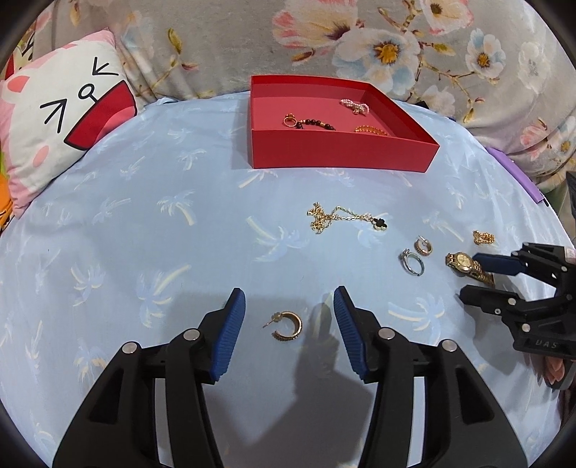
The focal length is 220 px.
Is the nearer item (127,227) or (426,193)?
(127,227)

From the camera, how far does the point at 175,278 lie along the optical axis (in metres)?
0.14

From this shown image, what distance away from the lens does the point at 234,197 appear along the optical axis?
19.9cm

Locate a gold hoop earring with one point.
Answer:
(286, 326)

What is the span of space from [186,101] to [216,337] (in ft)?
1.58

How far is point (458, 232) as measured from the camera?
189mm

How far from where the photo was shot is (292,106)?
35.1 centimetres

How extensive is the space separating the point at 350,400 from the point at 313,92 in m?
0.47

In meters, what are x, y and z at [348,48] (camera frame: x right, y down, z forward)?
(0.136, -0.416, 0.353)

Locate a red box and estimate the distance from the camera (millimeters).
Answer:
(342,153), 230 millimeters

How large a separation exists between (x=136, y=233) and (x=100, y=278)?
5.3 cm

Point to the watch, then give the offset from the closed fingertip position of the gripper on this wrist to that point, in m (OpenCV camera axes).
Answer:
(463, 263), offset (0.158, -0.008, 0.022)

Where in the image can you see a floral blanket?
(360,43)

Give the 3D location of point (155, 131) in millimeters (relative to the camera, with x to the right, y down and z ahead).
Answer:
(-226, -174, 300)

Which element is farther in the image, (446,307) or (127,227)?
(127,227)

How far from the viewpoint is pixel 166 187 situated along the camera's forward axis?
206 mm

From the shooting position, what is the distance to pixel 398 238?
0.18 metres

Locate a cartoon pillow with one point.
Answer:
(54, 119)

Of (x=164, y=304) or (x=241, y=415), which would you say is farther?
(x=164, y=304)

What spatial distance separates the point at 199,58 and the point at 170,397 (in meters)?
0.56

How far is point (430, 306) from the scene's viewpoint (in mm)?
133

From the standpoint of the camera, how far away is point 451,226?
0.20 metres
